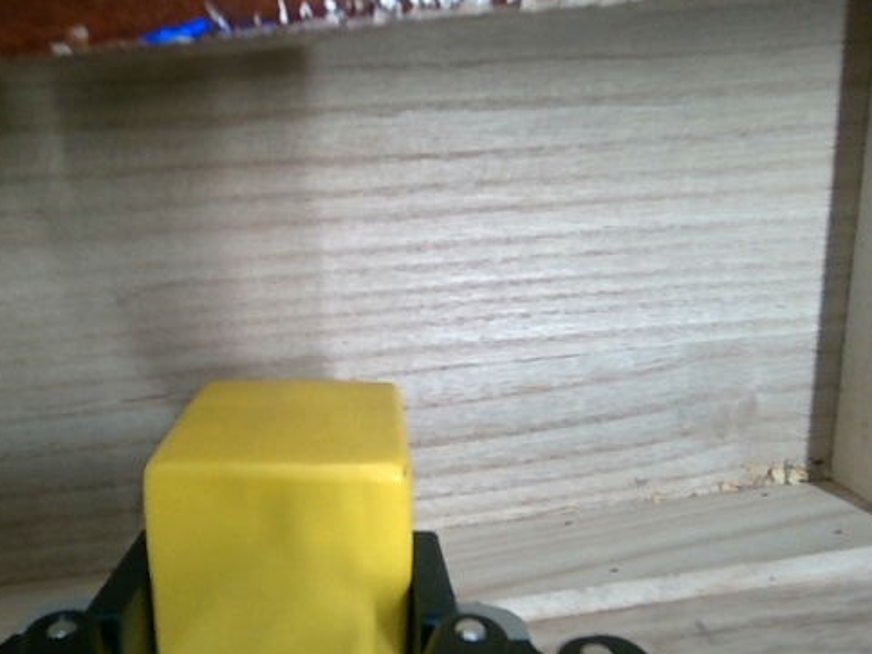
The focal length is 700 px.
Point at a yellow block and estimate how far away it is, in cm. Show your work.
Position in the image: (280, 506)
Opposite edges: (147, 538), (410, 538)
Size in pixels = 410 - 147 = 263 px
Actual size ~ 4.9 cm
Distance from the camera = focal length * actual size / size in pixels = 700 * 4.9 / 263 = 13.0 cm
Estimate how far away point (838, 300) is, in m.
0.23
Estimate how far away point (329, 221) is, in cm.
20.3
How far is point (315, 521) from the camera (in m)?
0.13
